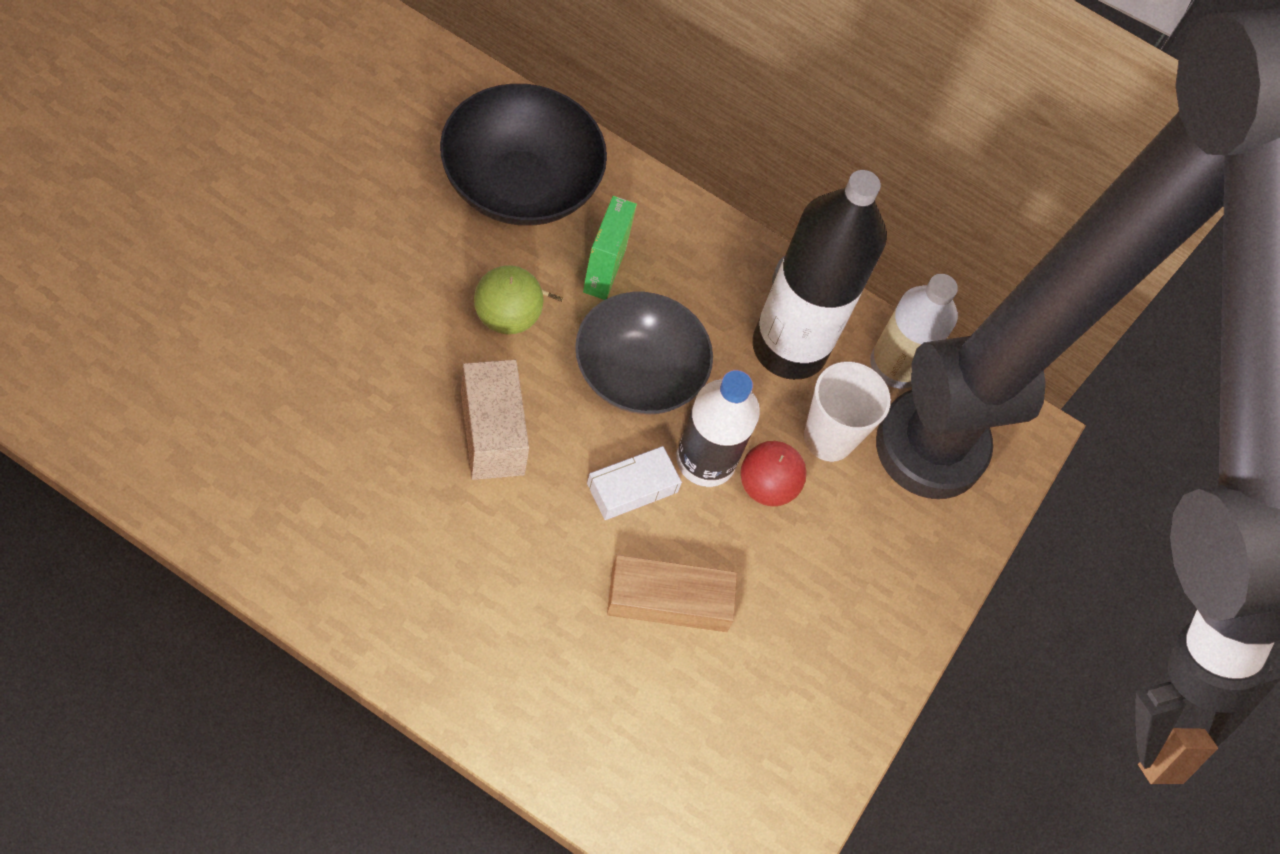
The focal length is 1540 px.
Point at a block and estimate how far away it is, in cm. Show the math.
Position in the image: (672, 593)
Edges: (610, 584), (734, 602)
Apparent span = √((734 − 610)² + (602 − 584)²) = 125 px
True span ≈ 12.6 cm
Distance from the camera = focal length × true span / apparent span = 1540 × 12.6 / 125 = 155.2 cm
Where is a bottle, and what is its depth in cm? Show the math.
Position in the image: (821, 279)
Edges: (785, 254), (861, 292)
Apparent span = √((861 − 785)² + (292 − 254)²) = 85 px
True span ≈ 8.5 cm
Distance from the camera = focal length × true span / apparent span = 1540 × 8.5 / 85 = 154.0 cm
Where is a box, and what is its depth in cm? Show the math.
Position in the image: (634, 483)
Edges: (594, 497), (673, 467)
Apparent span = √((673 − 594)² + (497 − 467)²) = 85 px
True span ≈ 8.9 cm
Distance from the camera = focal length × true span / apparent span = 1540 × 8.9 / 85 = 161.2 cm
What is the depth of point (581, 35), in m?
2.267
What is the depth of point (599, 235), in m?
1.648
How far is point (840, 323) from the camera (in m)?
1.617
